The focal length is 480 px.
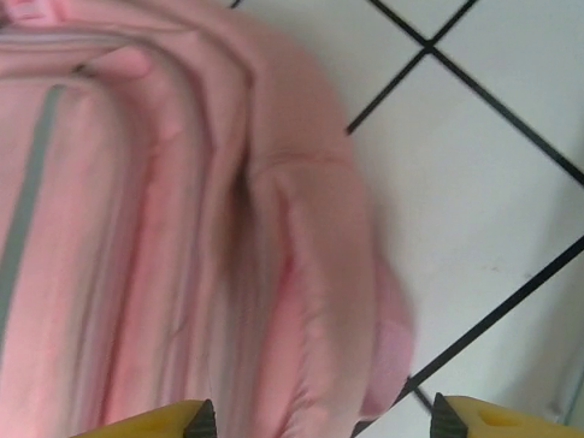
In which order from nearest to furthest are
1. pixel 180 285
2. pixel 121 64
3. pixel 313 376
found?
pixel 313 376 < pixel 180 285 < pixel 121 64

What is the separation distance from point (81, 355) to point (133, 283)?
0.034m

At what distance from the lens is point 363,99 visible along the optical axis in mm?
216

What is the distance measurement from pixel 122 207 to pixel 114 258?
2.0cm

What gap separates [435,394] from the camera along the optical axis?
0.595 feet

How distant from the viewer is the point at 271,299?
0.518 feet

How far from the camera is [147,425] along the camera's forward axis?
7.7 centimetres

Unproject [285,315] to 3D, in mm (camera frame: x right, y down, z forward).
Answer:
(-2, 32, 156)

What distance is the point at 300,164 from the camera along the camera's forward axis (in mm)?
173

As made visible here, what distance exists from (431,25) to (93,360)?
19.4 centimetres

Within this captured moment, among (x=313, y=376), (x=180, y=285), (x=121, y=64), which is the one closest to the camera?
(x=313, y=376)

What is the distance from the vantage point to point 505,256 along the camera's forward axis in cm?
17.8

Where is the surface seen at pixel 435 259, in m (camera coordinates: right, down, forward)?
(0.058, 0.016, 0.190)

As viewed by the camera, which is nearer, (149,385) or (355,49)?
(149,385)

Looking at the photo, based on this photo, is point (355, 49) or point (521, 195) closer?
point (521, 195)

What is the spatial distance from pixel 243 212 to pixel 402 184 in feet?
0.232

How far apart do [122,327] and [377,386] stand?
10.2cm

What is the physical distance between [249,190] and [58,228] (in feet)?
0.286

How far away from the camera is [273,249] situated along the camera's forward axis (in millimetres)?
158

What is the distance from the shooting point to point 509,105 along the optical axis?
0.609 feet

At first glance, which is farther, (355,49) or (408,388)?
(355,49)

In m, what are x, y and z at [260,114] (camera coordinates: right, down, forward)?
(-0.012, -0.039, 0.183)

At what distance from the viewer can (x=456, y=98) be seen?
196 mm
